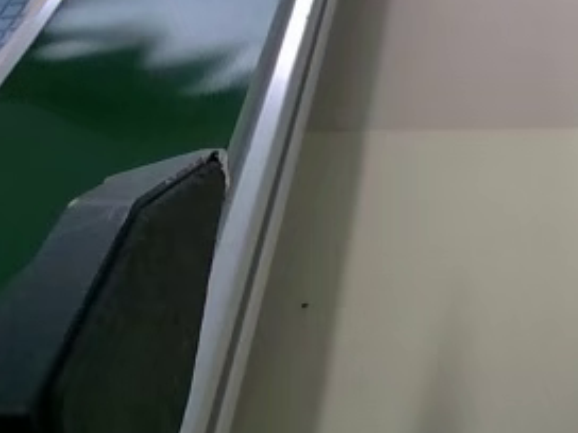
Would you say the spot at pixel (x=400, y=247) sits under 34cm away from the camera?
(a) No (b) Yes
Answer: (b)
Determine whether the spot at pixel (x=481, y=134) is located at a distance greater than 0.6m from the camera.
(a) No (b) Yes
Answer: (a)
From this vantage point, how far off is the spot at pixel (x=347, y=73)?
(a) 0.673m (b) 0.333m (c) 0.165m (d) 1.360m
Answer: (b)
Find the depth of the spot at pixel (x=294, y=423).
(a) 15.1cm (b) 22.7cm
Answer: (b)
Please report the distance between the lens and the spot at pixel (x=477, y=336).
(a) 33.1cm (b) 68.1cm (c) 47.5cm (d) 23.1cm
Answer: (d)
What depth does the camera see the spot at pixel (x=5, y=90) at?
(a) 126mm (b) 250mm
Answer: (b)
